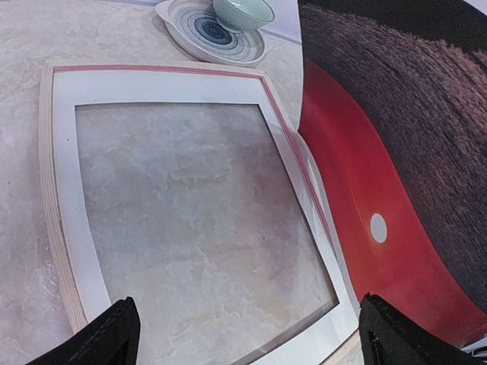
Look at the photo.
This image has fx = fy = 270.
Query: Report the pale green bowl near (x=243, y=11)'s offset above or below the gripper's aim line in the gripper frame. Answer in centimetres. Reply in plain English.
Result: For the arm to point straight at the pale green bowl near (x=243, y=11), its up/down shift in the gripper's own frame is 17.1 cm up.
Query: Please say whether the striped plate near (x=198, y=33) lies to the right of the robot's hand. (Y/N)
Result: N
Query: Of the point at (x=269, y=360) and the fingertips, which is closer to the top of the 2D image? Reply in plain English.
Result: The fingertips are nearer the top of the 2D image than the point at (x=269, y=360).
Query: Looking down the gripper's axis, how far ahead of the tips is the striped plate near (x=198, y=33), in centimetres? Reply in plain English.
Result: The striped plate near (x=198, y=33) lies ahead of the gripper tips, along the gripper axis, by 38.6 cm.
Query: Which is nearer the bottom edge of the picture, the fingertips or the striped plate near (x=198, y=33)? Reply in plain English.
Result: The fingertips are nearer the bottom of the picture than the striped plate near (x=198, y=33).
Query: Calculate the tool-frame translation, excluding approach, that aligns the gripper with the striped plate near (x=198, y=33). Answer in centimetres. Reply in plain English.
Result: In gripper coordinates, pointing the fingers straight at the striped plate near (x=198, y=33) calls for a shift of 7.2 cm left and 13.4 cm up.
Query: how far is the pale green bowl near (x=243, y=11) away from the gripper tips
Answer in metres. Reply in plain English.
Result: Distance from the claw tips to the pale green bowl near (x=243, y=11) is estimated at 0.423 m.
